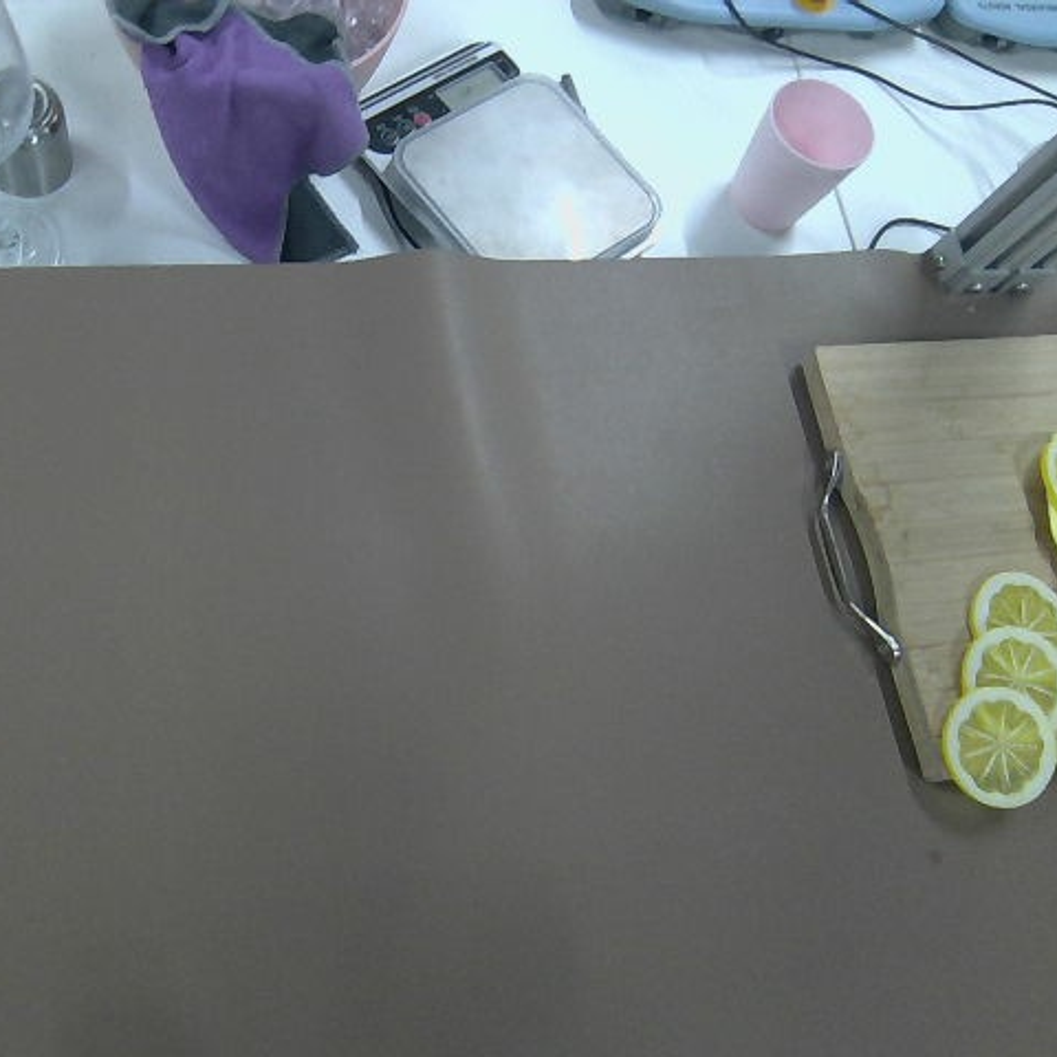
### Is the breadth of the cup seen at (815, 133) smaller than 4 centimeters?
No.

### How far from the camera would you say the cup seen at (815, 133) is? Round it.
0.71 meters.

